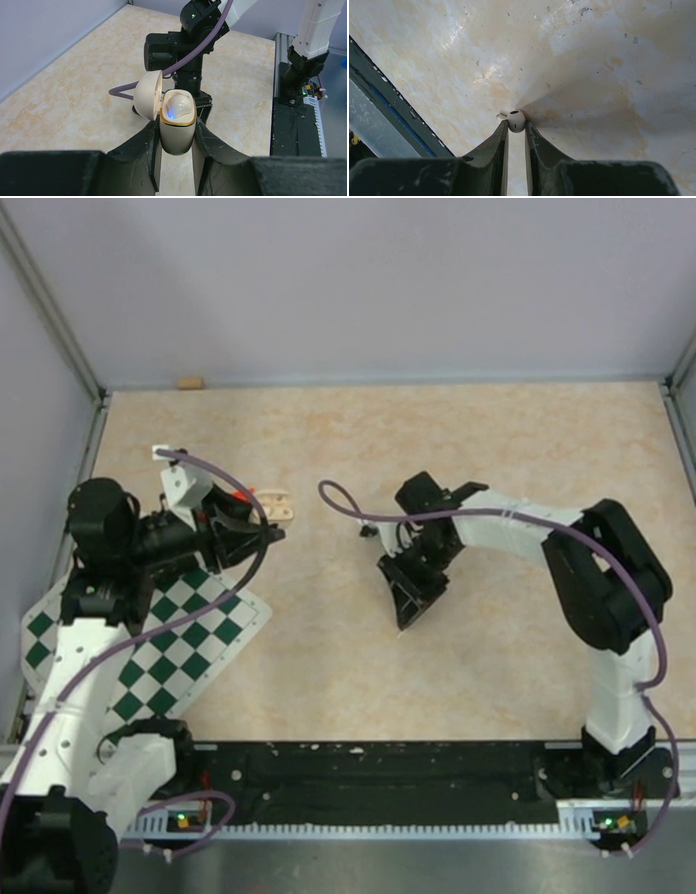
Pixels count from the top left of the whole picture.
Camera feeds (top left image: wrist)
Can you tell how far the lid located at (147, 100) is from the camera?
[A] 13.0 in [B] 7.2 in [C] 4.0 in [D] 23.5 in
C
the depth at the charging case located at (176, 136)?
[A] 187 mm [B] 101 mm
B
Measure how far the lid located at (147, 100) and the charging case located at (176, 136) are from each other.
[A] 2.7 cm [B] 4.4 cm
A
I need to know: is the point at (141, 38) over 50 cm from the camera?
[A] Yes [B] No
A
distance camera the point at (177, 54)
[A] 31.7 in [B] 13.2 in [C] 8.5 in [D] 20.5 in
B
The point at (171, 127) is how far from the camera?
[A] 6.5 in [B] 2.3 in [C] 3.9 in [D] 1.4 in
C
